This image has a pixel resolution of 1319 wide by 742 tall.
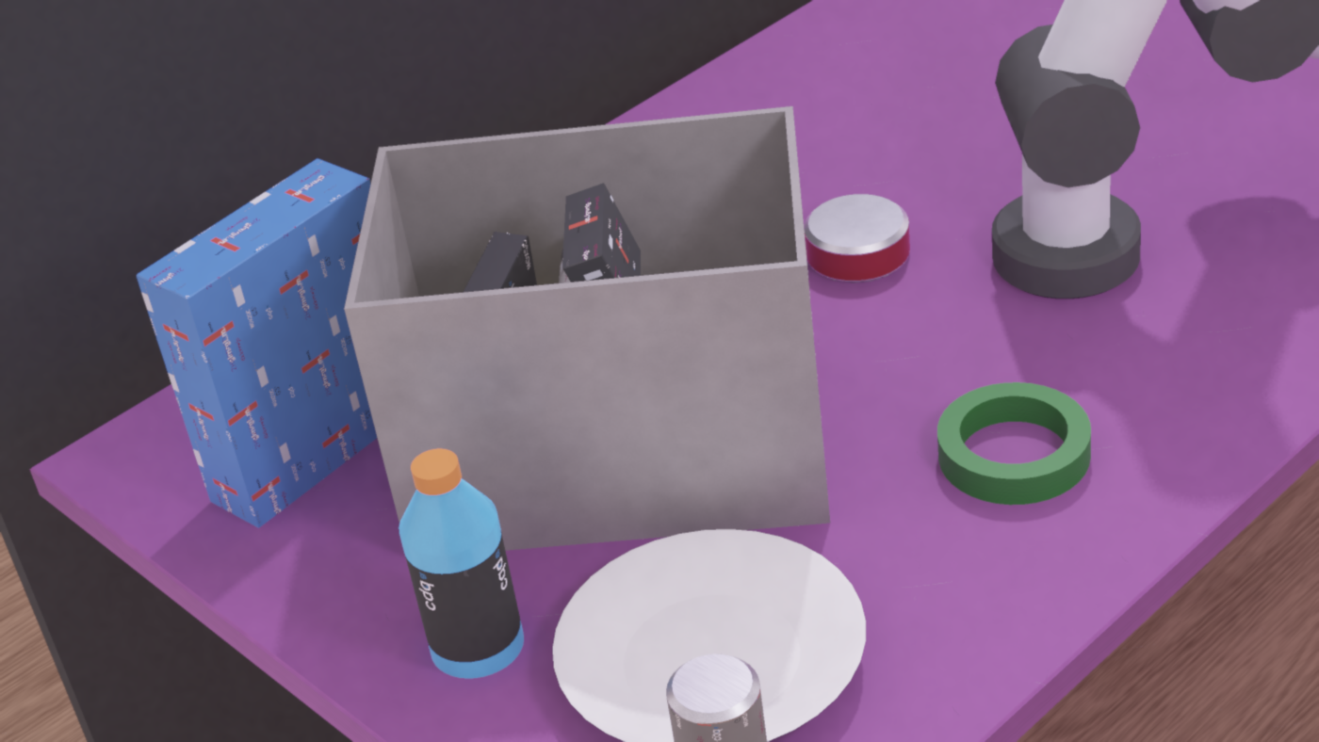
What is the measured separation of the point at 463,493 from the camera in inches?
52.11

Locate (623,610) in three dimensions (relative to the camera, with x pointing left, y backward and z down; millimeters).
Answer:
(24, -1407, 161)

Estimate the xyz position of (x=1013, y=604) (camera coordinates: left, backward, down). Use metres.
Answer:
(-0.233, -1.382, 0.154)

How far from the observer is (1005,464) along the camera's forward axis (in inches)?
57.37

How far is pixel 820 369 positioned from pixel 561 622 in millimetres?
336

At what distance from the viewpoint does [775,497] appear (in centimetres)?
145.3

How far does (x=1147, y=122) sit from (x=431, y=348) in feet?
2.496

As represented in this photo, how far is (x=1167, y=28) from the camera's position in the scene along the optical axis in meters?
1.956

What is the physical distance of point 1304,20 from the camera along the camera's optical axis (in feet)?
5.231

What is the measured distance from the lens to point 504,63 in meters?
1.928

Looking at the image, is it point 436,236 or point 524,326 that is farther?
point 436,236

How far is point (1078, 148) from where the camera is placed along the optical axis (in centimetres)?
156.4

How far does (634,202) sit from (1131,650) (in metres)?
0.921

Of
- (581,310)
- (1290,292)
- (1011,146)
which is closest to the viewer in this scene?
(581,310)

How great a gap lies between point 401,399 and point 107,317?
43.0cm

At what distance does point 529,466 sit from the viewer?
143.7cm

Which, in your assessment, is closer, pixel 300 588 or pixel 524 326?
pixel 524 326
